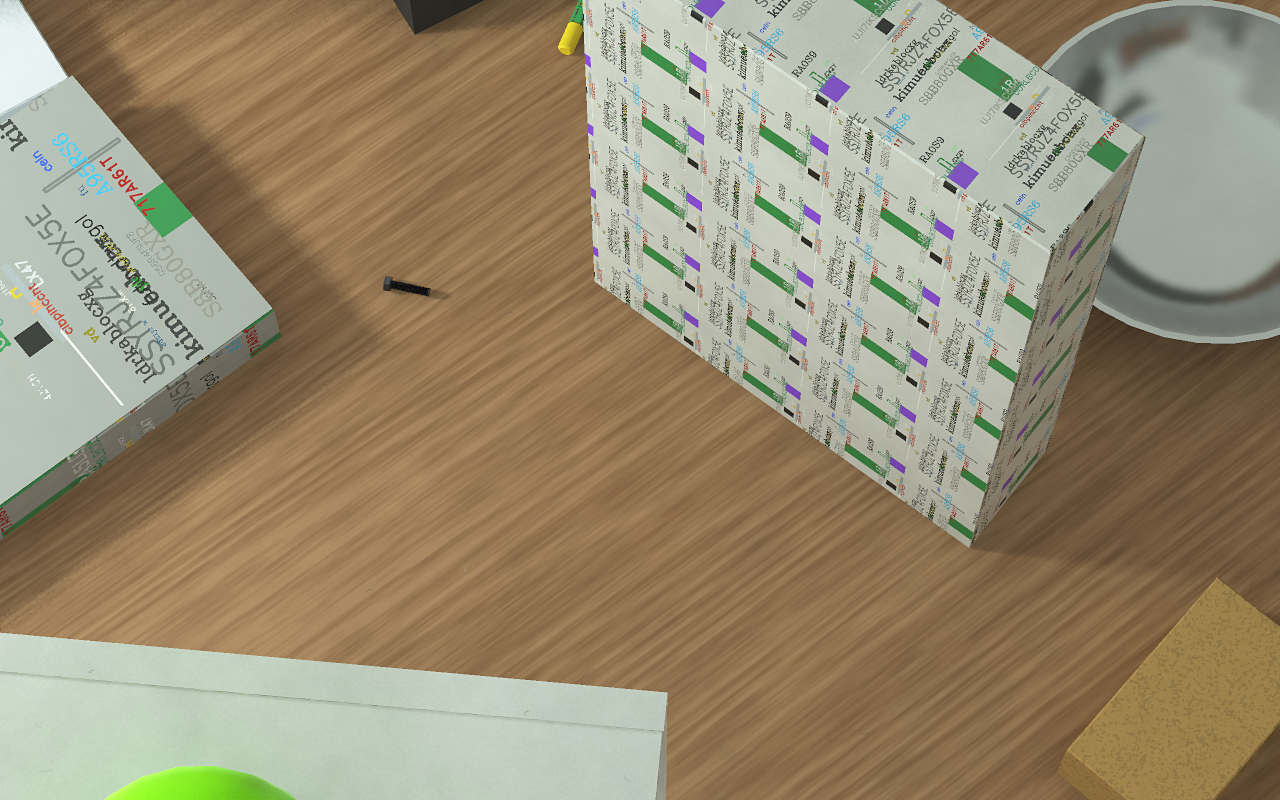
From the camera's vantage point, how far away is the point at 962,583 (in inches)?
48.91

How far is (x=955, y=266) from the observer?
104.7 cm

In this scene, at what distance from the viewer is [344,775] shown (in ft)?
2.877

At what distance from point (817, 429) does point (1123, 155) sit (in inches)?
11.17

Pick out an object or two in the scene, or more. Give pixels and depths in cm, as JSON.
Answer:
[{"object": "bolt", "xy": [404, 287], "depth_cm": 129.3}]

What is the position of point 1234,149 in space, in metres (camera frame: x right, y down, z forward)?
(0.265, -0.112, 1.319)

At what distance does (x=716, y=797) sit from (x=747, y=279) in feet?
0.694

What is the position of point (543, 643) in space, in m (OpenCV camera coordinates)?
(-0.040, 0.101, 1.233)

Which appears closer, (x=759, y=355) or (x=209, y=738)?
(x=209, y=738)

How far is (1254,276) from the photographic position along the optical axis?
1.294m

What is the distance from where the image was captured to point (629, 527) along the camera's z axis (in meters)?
1.253

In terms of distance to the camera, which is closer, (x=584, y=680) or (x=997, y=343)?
(x=997, y=343)

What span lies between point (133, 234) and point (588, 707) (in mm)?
473

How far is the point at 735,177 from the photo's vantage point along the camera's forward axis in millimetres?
1113

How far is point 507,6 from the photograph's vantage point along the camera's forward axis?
4.445ft

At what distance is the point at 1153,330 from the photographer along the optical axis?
4.084 feet

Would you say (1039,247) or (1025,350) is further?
(1025,350)

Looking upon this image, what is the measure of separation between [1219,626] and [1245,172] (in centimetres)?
22.7
